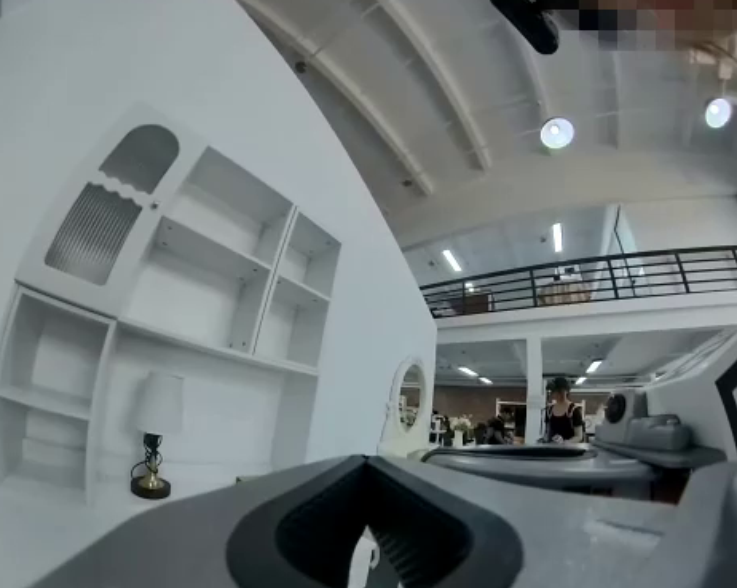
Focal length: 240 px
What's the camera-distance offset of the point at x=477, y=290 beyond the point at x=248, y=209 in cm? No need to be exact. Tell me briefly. Close to 340 cm.
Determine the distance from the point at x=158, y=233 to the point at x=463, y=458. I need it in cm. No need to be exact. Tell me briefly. It comes to 95 cm.
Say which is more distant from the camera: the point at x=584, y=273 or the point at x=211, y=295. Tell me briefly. The point at x=584, y=273 is the more distant one.
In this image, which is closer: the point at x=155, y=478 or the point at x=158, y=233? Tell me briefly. It looks like the point at x=155, y=478 is nearer.
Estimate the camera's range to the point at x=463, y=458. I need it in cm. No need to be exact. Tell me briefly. It's roughly 9 cm from the lens.
